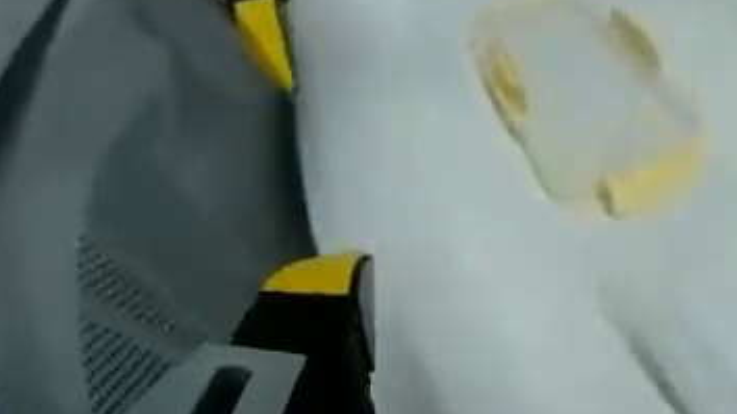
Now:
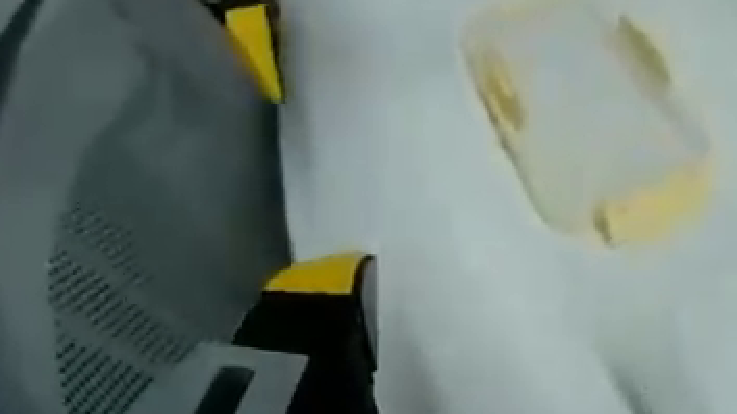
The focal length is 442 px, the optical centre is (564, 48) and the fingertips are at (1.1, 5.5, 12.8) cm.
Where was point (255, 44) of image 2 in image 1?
[265, 34]
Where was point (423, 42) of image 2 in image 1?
[427, 43]
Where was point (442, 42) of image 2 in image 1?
[446, 42]
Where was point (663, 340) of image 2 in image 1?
[665, 300]
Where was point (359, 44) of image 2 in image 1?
[366, 49]
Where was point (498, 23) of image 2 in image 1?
[499, 22]
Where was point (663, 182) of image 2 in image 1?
[658, 157]
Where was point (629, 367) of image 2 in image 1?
[634, 326]
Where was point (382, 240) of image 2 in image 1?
[381, 237]
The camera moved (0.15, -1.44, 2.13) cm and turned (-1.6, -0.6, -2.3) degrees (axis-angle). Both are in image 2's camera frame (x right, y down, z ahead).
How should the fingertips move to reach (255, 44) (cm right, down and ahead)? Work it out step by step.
Match in image 1: (265, 34)
Lens distortion: too large to triangulate
Depth ≈ 17.0 cm
Right of the camera ≈ -14.5 cm
Down from the camera ≈ -0.2 cm
Offset = (right, down, depth) − fingertips = (-14.5, -0.2, 17.0) − (1.1, 5.5, 12.8) = (-15.6, -5.7, 4.2) cm
Between the fingers? no
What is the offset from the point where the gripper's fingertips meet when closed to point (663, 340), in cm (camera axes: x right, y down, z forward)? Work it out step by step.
Match in image 1: (665, 300)
Lens distortion: too large to triangulate
Depth ≈ 16.6 cm
Right of the camera ≈ 4.5 cm
Down from the camera ≈ 13.3 cm
Offset = (right, down, depth) − fingertips = (4.5, 13.3, 16.6) − (1.1, 5.5, 12.8) = (3.4, 7.8, 3.8) cm
Between the fingers? no
